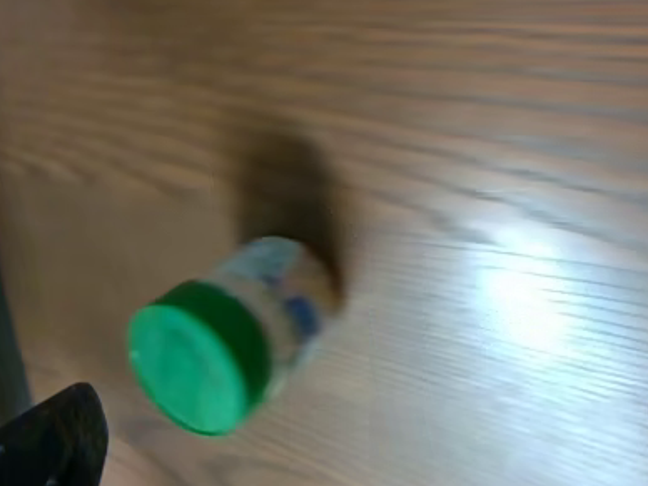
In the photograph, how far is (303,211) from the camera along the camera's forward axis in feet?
0.922

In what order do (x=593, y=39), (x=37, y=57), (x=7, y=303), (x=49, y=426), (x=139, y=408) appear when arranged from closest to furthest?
(x=49, y=426) < (x=593, y=39) < (x=37, y=57) < (x=139, y=408) < (x=7, y=303)

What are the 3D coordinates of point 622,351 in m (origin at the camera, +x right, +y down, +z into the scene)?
(0.126, 0.046, 0.221)

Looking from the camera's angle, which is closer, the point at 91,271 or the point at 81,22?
the point at 81,22

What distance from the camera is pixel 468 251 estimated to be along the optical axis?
241 millimetres

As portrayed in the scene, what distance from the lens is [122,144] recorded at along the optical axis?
33.4 centimetres

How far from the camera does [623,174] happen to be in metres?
0.195

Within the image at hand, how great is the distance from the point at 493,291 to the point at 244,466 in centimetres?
24.0

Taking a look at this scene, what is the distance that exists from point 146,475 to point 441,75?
41.2 centimetres

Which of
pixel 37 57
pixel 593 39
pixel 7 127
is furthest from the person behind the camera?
pixel 7 127

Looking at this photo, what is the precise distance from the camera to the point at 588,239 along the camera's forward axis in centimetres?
21.1

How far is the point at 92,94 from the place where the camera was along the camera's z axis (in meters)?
0.332

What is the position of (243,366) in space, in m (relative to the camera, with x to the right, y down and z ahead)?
(-0.032, 0.050, 0.226)

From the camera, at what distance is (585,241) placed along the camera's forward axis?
212 mm

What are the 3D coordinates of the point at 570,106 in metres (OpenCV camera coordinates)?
(0.094, -0.052, 0.196)

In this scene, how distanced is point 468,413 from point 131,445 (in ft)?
1.016

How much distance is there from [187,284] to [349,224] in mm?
81

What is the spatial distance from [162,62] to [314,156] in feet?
0.338

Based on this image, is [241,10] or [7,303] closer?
[241,10]

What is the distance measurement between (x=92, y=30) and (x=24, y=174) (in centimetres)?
14.0

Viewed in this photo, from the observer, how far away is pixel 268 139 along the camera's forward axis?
27.6cm

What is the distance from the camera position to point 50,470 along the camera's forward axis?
0.083 meters

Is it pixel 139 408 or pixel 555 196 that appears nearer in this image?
pixel 555 196
